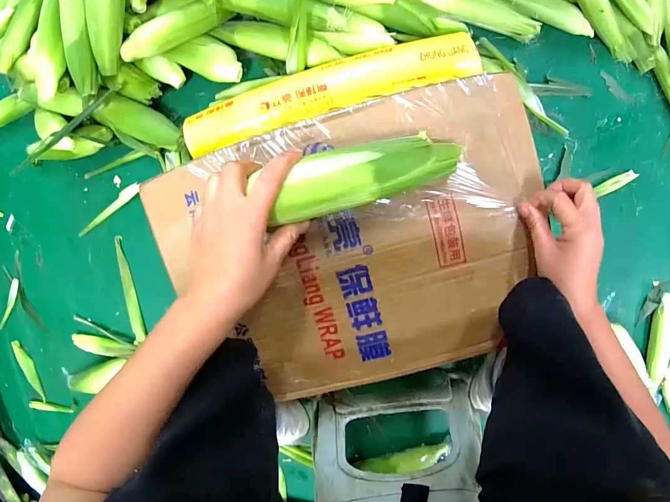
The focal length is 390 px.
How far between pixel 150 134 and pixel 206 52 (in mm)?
161

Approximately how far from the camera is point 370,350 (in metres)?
0.419

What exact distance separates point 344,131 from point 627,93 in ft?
1.920

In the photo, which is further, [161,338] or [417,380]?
[417,380]

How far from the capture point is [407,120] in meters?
0.371

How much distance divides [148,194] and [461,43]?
438 mm

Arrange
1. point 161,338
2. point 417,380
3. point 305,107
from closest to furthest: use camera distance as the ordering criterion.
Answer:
point 161,338 → point 305,107 → point 417,380

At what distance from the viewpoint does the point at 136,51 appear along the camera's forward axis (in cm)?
45.2

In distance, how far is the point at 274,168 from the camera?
320 mm

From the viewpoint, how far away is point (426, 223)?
389 mm

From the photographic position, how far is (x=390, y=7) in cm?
47.9

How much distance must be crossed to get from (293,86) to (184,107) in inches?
8.70

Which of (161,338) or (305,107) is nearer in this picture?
(161,338)

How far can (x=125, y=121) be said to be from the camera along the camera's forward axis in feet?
1.768

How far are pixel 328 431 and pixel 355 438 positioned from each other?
161mm

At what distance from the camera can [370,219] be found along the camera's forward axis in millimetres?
392

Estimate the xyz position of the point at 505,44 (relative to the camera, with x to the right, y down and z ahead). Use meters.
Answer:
(0.277, -0.342, 0.518)

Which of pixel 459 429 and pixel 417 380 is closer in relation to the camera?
pixel 459 429

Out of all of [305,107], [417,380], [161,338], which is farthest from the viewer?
[417,380]

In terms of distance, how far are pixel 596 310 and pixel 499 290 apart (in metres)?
0.113

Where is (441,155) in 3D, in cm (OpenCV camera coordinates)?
(10.0, -9.0, 34.5)

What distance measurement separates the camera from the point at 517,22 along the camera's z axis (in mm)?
485

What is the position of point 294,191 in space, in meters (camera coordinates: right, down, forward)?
(-0.035, -0.052, 0.330)
